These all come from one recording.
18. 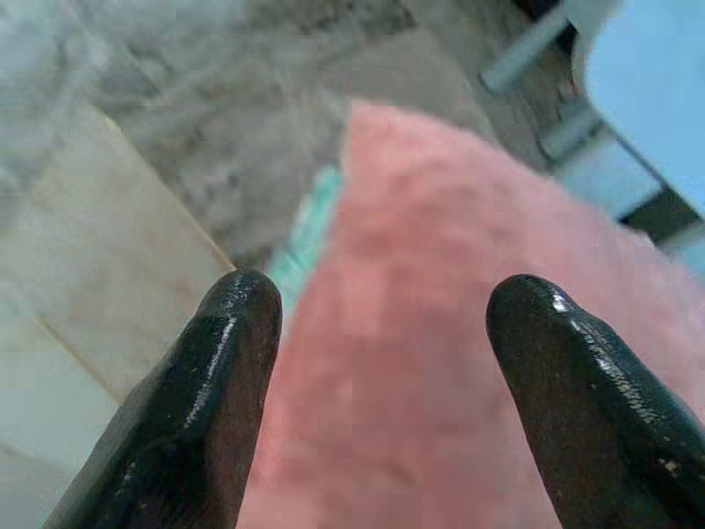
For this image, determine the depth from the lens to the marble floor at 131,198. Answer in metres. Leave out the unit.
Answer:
0.597
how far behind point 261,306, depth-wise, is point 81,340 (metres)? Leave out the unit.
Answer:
0.411
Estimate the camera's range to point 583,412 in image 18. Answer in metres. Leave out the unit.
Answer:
0.067
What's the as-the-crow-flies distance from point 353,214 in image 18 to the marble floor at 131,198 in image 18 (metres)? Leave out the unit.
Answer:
0.499
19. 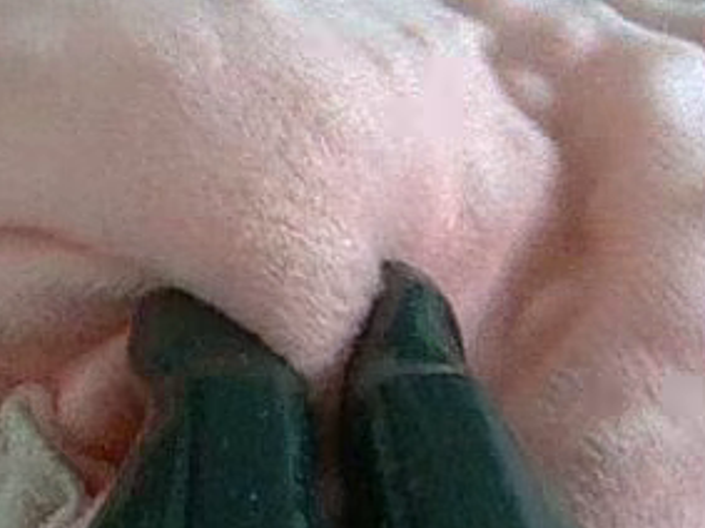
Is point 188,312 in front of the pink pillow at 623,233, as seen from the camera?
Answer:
Yep.
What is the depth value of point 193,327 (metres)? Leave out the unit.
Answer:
0.087
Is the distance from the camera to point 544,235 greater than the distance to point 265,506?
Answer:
Yep.
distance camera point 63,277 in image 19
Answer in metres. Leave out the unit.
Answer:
0.104
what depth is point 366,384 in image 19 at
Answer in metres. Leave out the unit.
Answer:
0.077
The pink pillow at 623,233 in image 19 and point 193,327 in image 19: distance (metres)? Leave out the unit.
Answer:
0.056
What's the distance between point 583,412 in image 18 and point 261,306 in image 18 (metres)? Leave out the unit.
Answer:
0.059
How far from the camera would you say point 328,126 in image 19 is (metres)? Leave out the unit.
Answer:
0.097
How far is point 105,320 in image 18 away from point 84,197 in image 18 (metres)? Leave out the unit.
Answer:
0.168
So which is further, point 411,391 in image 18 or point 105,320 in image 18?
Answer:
point 105,320 in image 18
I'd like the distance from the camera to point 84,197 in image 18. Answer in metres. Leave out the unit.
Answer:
0.568
